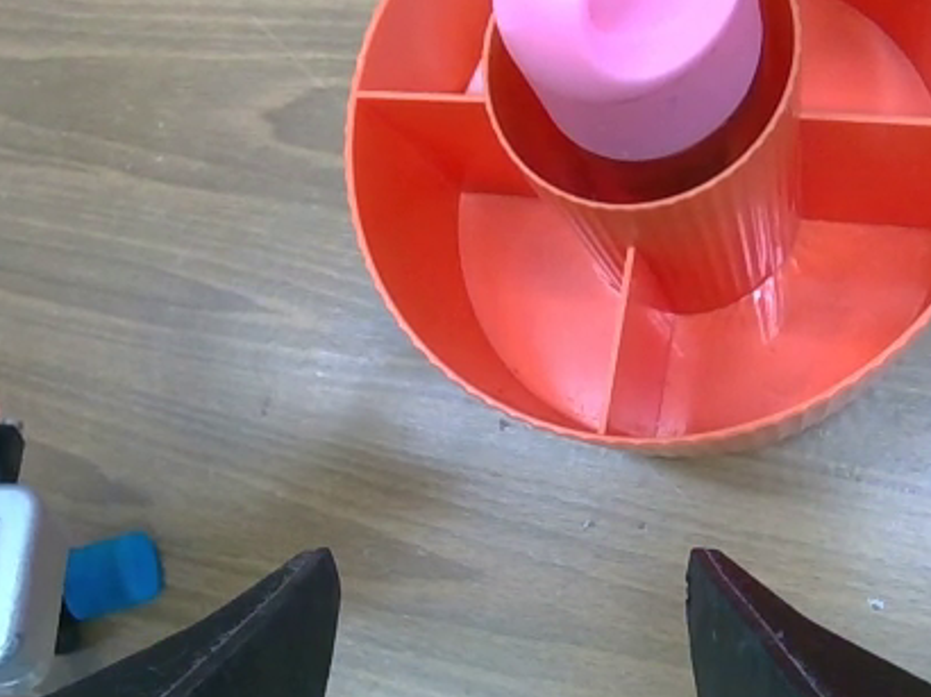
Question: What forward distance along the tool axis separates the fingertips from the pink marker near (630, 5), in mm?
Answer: 58

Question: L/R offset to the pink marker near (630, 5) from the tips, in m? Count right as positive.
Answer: 0.020

